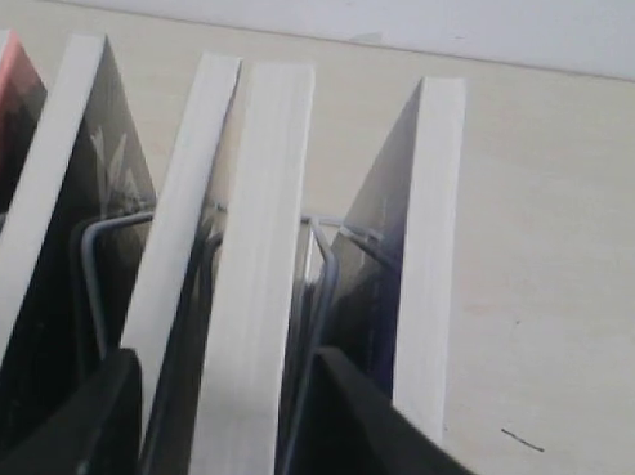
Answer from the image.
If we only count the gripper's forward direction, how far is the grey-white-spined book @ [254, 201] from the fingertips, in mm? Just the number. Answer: 46
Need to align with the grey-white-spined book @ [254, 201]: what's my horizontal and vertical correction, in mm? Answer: 7 right, 23 up
